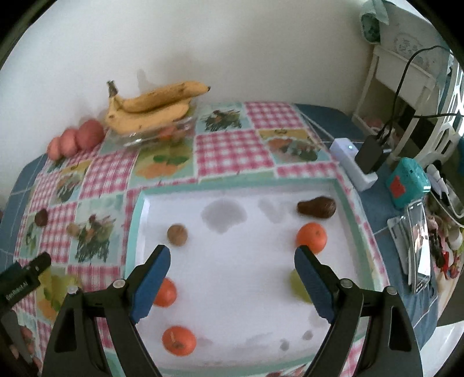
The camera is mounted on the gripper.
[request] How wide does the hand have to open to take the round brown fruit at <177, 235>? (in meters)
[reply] 0.026 m
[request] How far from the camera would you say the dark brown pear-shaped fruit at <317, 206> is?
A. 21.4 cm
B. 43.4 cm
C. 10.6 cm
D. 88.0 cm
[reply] A.
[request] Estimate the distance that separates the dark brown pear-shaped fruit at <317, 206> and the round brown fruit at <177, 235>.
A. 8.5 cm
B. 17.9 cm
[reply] B.
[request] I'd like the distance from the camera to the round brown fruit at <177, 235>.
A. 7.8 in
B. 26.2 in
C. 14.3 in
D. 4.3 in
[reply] A.
